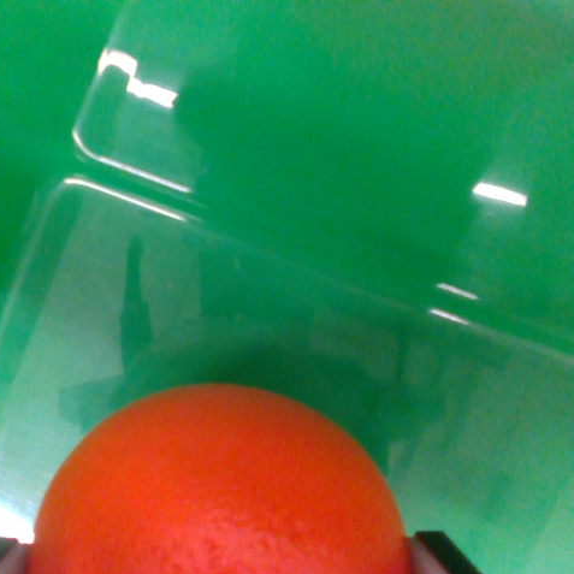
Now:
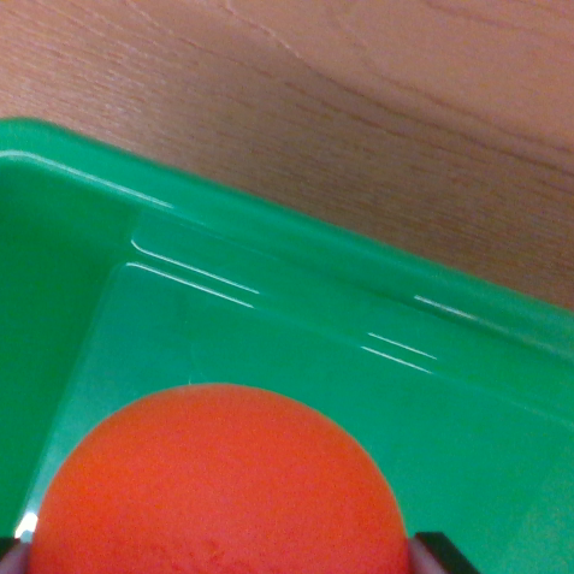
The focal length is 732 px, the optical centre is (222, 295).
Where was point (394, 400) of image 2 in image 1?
[536, 423]
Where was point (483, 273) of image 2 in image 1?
out of view
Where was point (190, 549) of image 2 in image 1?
moved
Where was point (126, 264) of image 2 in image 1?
[65, 180]
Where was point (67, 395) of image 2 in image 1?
out of view
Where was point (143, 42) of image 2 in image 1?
out of view
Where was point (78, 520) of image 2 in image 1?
moved
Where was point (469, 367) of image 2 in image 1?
out of view
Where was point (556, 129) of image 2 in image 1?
out of view
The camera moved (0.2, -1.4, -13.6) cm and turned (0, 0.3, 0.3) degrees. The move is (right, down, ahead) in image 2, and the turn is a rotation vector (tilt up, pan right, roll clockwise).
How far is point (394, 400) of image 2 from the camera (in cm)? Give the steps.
In image 1: (536, 423)
Lens distortion: small
Without the rotation = (536, 423) rotated by (0, -0.3, -0.3) degrees = (532, 421)
Shift in x = 532 − 394 = 138 px
Pixels from centre = 532 − 222 = 310 px
Depth = (focal length × move right − pixels from centre × move ahead) ÷ shift = (732 × 0.2 − 310 × (-13.6)) ÷ 138 = (146.4 − (-4216)) ÷ 138 = 4362.4 ÷ 138 = 31.6 cm
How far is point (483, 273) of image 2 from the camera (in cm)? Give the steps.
In image 1: out of view, so can't triangulate
Depth by eye ≈ 31.6 cm
